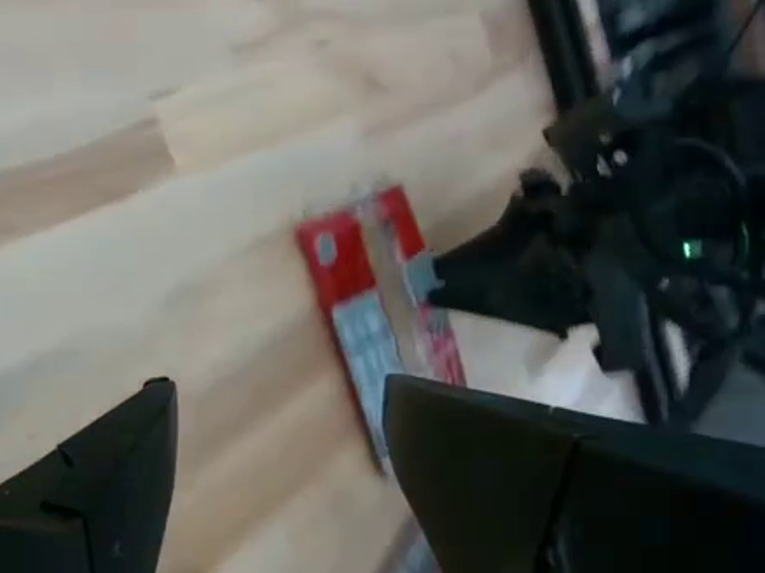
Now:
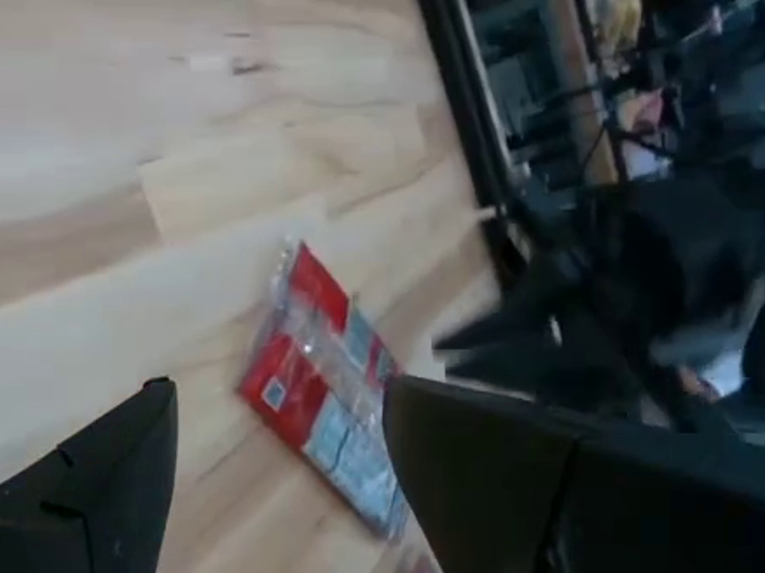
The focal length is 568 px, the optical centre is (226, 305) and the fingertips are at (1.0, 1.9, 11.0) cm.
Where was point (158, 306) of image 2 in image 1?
[178, 231]
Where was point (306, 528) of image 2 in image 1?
[328, 438]
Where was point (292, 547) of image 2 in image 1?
[314, 454]
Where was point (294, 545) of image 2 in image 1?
[316, 453]
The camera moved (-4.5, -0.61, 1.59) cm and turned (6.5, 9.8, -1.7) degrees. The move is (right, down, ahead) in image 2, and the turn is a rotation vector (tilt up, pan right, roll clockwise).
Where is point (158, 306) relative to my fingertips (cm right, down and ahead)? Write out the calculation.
Same point in image 1: (178, 231)
Lens distortion: small
With the camera's turn undone = (178, 231) rotated by (-6.5, -9.8, 1.7) degrees = (80, 292)
Disparity in x = 80 - 158 = -78 px
Pixels from centre = 80 - 226 = -146 px
Depth = (focal length × move right - pixels from centre × move ahead) / disparity = (568 × (-4.5) - (-146) × 1.59) / (-78) = (-2556 - (-232.14)) / (-78) = -2323.86 / (-78) = 29.8 cm
Right of the camera = (x - centre x) × depth / focal length = (158 - 226) × 29.8 / 568 = -3.6 cm
Down from the camera = (y - centre y) × depth / focal length = (306 - 305) × 29.8 / 568 = 0.1 cm
Offset = (right, down, depth) - fingertips = (-3.6, 0.1, 29.8) - (1.0, 1.9, 11.0) = (-4.6, -1.8, 18.8) cm
Would closing now pinch that exact spot? no
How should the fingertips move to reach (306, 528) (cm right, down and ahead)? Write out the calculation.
Same point in image 1: (328, 438)
Lens distortion: small
With the camera's turn undone = (328, 438) rotated by (-6.5, -9.8, 1.7) degrees = (226, 507)
Disparity in x = 226 - 306 = -80 px
Pixels from centre = 226 - 226 = 0 px
Depth = (focal length × move right - pixels from centre × move ahead) / disparity = (568 × (-4.5) - 0 × 1.59) / (-80) = (-2556 - 0) / (-80) = -2556 / (-80) = 31.9 cm
Right of the camera = (x - centre x) × depth / focal length = (306 - 226) × 31.9 / 568 = 4.5 cm
Down from the camera = (y - centre y) × depth / focal length = (528 - 305) × 31.9 / 568 = 12.5 cm
Offset = (right, down, depth) - fingertips = (4.5, 12.5, 31.9) - (1.0, 1.9, 11.0) = (3.5, 10.6, 20.9) cm
Would closing now pinch that exact spot? no
